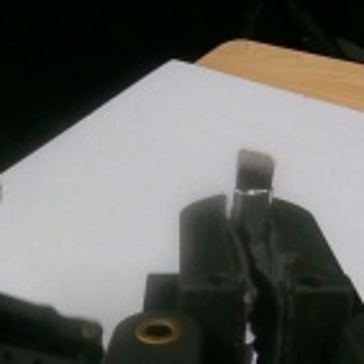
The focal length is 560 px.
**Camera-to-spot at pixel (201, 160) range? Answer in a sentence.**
The spot at pixel (201, 160) has a depth from the camera of 50.1 cm.

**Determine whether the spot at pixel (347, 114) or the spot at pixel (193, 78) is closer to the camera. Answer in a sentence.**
Of the spot at pixel (347, 114) and the spot at pixel (193, 78), the camera is closer to the spot at pixel (347, 114).

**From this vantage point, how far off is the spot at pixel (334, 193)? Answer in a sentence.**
In this image, the depth of the spot at pixel (334, 193) is roughly 42.2 cm.

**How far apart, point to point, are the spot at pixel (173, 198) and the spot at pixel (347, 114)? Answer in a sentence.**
The real-world distance between the spot at pixel (173, 198) and the spot at pixel (347, 114) is approximately 17.4 cm.

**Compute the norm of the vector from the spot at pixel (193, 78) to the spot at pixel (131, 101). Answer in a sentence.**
The spot at pixel (193, 78) and the spot at pixel (131, 101) are 7.2 cm apart.

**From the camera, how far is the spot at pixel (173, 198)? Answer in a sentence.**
The spot at pixel (173, 198) appears at a camera distance of 46.7 cm.

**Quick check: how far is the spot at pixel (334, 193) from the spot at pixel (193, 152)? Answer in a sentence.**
The vector from the spot at pixel (334, 193) to the spot at pixel (193, 152) has a length of 14.3 cm.

